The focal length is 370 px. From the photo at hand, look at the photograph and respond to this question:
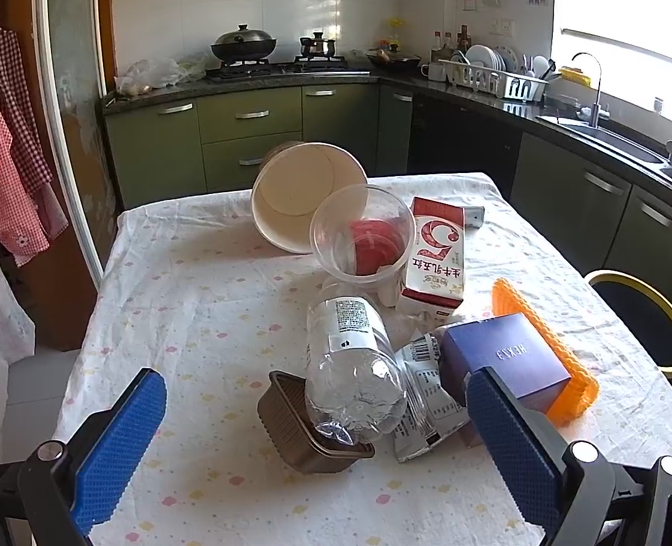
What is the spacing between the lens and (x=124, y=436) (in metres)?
0.08

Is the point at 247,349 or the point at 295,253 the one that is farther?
the point at 295,253

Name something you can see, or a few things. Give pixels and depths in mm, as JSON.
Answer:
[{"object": "red-and-white milk carton", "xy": [436, 261], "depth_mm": 304}, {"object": "purple box", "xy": [505, 360], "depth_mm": 236}, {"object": "brown tray", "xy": [308, 432], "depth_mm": 189}, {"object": "foil wrapper", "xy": [424, 405], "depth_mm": 237}, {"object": "clothed table", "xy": [218, 525], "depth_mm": 184}, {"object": "paper bowl", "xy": [299, 193], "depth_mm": 412}]

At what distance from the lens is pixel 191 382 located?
27.7cm

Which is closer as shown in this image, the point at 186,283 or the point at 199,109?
the point at 186,283

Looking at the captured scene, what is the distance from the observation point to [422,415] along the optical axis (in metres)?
0.23

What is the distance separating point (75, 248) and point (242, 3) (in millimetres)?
1526

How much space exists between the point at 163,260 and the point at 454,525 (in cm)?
40.8

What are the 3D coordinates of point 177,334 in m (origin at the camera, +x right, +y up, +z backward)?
(-0.147, -0.058, -0.318)

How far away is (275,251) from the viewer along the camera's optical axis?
43.7 centimetres

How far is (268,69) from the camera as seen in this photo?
1551 millimetres

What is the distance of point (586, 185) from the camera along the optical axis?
803 mm

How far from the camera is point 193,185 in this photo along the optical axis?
4.990 feet

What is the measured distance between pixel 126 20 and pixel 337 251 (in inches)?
75.85

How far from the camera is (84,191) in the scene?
0.96 m

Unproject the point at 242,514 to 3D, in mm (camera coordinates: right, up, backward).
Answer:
(-57, -154, -192)

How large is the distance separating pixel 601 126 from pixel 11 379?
2451 millimetres
